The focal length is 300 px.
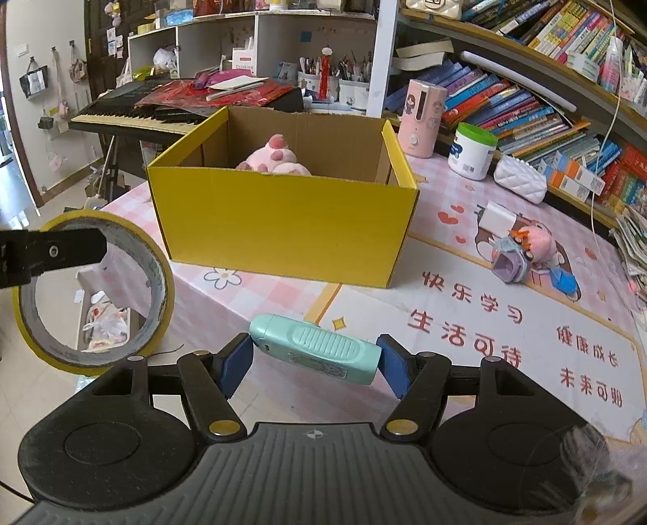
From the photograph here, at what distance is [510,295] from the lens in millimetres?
323

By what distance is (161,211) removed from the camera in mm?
270

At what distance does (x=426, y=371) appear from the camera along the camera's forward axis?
0.083 metres

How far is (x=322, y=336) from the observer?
0.131 metres

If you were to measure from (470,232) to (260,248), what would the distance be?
314 mm

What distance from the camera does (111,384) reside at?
2.69 inches

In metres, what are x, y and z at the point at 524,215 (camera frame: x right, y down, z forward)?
(0.418, -0.103, 0.482)

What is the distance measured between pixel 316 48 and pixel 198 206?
96.1 centimetres

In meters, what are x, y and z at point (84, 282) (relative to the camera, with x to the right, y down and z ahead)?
(-1.012, 0.065, 1.062)

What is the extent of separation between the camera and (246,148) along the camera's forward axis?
1.411 ft

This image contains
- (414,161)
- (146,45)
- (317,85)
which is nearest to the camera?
(414,161)

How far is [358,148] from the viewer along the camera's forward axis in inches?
16.44

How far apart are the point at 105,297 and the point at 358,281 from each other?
125.6cm

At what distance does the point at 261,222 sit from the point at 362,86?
29.56 inches

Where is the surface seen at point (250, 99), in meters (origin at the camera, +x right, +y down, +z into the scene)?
(-0.149, -0.408, 0.640)

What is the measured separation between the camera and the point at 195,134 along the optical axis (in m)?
0.312

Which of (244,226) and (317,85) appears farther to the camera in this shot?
(317,85)

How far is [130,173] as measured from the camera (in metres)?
2.002

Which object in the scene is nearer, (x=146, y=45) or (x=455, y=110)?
(x=455, y=110)

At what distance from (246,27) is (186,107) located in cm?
67.5

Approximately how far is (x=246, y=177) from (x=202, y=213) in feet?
0.202

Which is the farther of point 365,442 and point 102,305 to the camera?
point 102,305

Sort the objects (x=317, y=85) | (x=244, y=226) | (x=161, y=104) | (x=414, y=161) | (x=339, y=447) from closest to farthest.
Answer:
(x=339, y=447) → (x=244, y=226) → (x=414, y=161) → (x=161, y=104) → (x=317, y=85)
